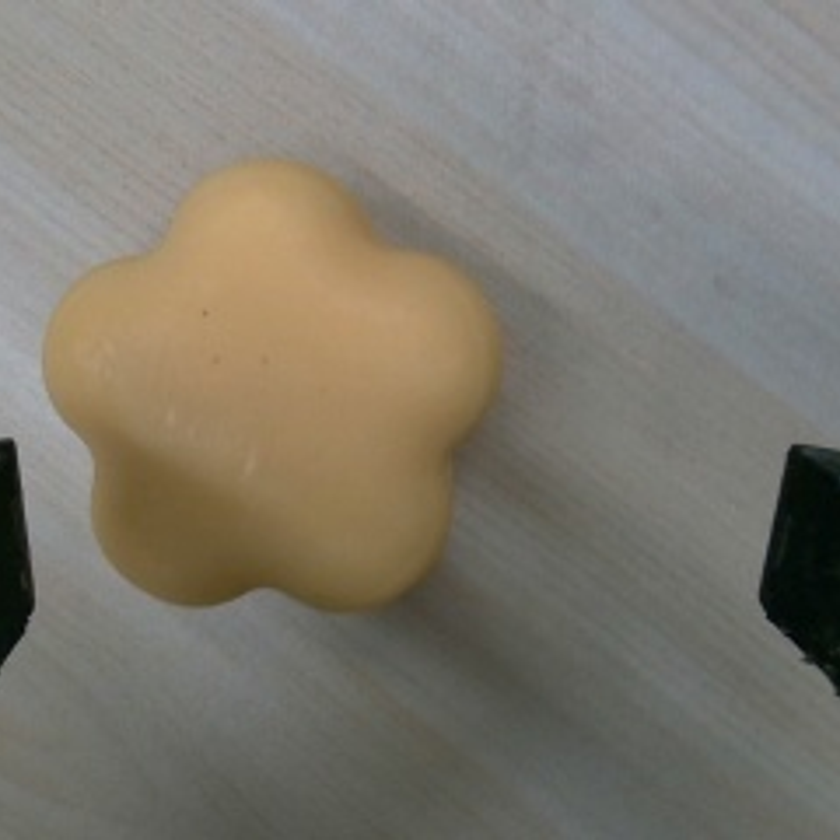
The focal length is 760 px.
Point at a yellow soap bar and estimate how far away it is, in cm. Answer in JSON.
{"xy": [274, 351], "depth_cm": 9.7}
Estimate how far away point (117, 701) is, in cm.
13.9
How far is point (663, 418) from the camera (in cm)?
12.6
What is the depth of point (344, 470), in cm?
9.7
